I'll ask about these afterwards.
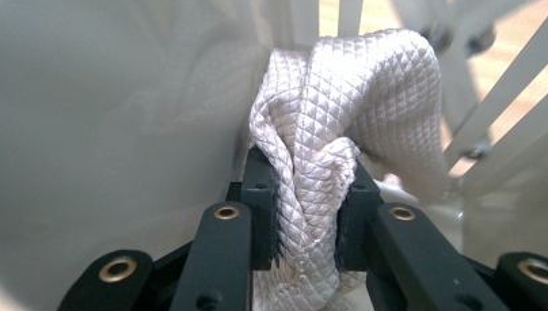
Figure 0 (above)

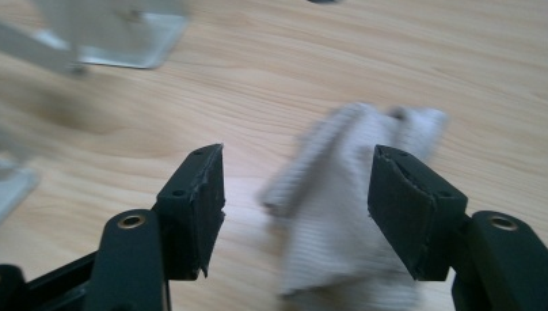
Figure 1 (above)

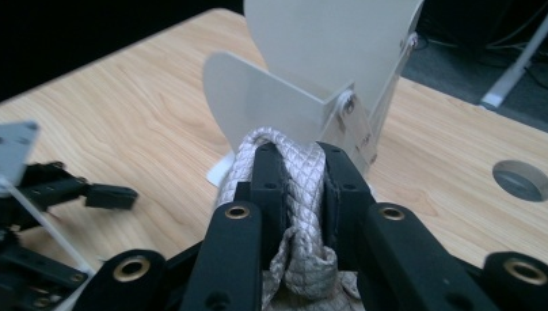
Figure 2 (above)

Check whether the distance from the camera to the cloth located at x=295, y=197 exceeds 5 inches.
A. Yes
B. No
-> B
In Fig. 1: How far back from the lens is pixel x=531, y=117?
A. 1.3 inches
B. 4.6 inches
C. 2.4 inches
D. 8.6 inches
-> D
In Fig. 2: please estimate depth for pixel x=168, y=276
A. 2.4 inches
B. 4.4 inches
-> A
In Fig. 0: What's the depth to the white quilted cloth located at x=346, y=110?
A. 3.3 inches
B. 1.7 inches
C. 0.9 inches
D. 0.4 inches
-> A
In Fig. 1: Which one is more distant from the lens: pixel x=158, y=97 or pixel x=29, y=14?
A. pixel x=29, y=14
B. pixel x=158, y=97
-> A
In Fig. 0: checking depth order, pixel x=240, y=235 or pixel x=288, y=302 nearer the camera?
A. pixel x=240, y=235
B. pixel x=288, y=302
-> A
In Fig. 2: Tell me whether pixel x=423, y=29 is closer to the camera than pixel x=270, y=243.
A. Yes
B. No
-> B
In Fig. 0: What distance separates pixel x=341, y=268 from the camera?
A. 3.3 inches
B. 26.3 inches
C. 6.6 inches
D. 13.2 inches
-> A
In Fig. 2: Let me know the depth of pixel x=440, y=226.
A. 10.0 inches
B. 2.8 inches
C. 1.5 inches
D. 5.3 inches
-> A
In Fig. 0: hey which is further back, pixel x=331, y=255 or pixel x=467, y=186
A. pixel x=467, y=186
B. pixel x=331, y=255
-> A
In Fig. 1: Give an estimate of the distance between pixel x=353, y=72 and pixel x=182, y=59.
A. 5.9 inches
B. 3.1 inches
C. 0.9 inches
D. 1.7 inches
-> A
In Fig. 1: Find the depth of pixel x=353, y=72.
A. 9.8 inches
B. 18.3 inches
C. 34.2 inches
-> A
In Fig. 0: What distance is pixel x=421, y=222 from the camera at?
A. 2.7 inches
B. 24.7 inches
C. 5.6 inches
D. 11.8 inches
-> A
